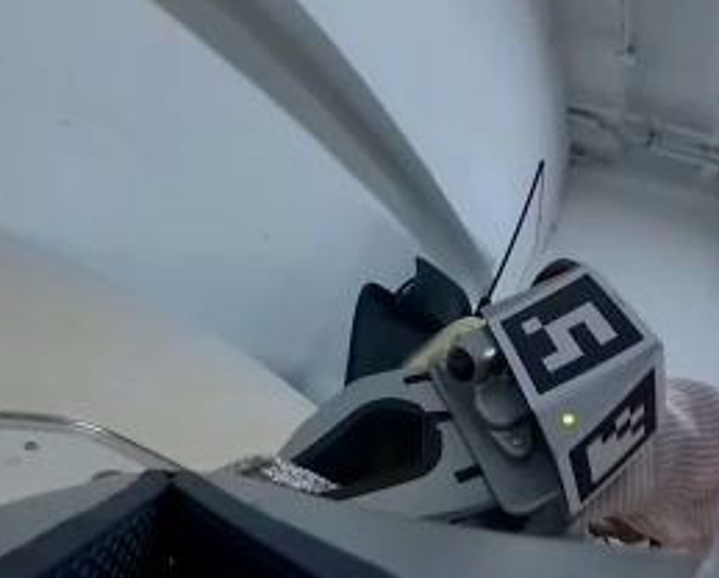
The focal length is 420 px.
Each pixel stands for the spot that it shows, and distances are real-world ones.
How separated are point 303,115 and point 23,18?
0.809 metres

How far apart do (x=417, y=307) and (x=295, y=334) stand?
1.889 ft

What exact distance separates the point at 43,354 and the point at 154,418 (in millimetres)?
130

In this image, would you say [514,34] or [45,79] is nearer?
[45,79]

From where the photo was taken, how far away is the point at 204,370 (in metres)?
0.582

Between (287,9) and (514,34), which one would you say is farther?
(514,34)

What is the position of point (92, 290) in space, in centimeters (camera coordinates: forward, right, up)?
(62.4, -45.3, -0.8)

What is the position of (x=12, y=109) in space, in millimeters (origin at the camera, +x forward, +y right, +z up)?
(537, -603, 337)

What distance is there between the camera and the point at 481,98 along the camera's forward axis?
5.895 ft

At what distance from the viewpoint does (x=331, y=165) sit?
4.533 feet

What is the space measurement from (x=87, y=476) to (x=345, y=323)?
169.5 centimetres

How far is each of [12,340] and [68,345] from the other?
73 millimetres

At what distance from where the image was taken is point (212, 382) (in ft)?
1.827

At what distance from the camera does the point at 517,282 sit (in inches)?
127.82

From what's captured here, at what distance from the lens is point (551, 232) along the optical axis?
355.4 centimetres

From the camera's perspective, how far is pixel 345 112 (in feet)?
4.261

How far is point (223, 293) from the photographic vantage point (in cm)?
123.0

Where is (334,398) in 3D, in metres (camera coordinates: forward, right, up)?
(0.251, -0.013, -0.064)

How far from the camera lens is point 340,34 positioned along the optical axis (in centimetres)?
96.7

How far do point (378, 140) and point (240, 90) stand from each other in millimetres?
630

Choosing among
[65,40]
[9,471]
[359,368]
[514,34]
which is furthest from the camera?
[514,34]

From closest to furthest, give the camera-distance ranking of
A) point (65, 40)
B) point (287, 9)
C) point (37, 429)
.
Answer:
point (37, 429) < point (65, 40) < point (287, 9)

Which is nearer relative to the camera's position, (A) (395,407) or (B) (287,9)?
(A) (395,407)
